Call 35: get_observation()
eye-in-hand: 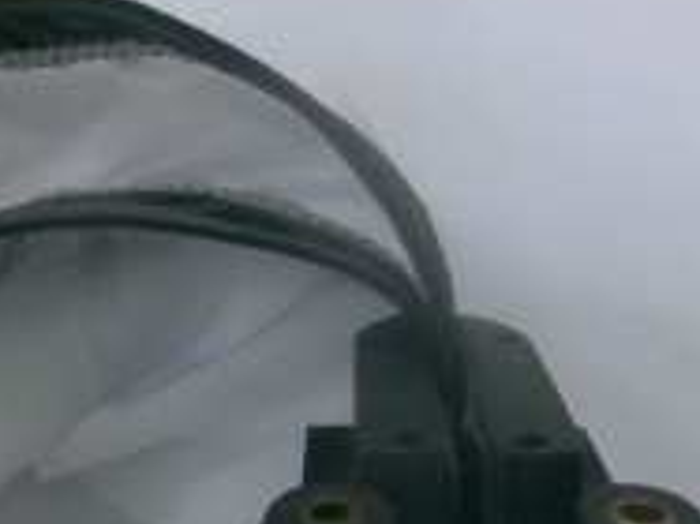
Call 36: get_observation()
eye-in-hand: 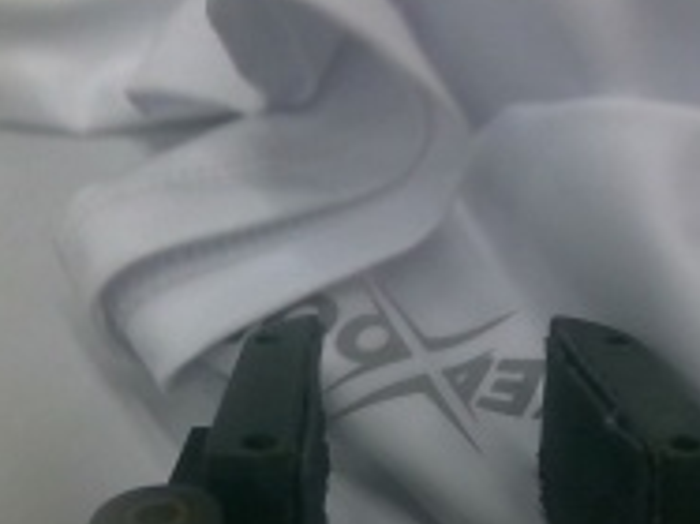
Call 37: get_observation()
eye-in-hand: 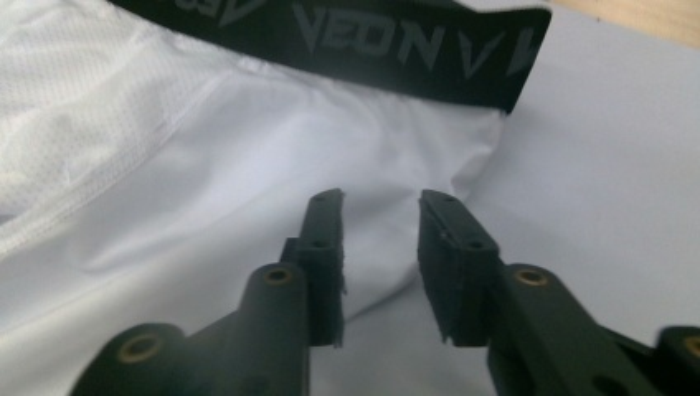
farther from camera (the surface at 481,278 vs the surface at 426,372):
surface at 426,372
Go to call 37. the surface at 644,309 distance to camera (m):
0.12
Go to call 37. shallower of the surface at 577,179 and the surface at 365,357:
surface at 365,357
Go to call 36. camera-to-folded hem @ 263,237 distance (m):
0.13
